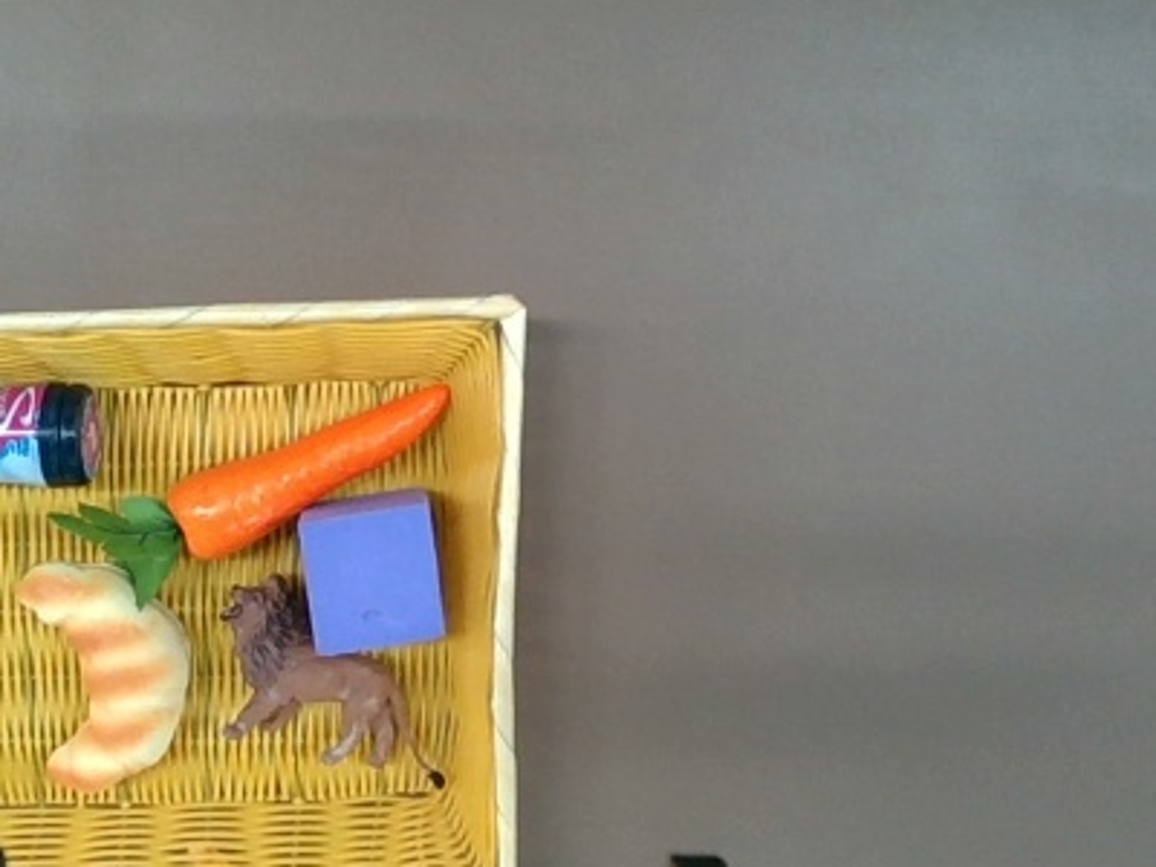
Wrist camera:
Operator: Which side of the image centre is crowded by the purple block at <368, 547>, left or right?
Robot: left
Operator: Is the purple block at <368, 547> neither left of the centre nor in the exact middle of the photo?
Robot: no
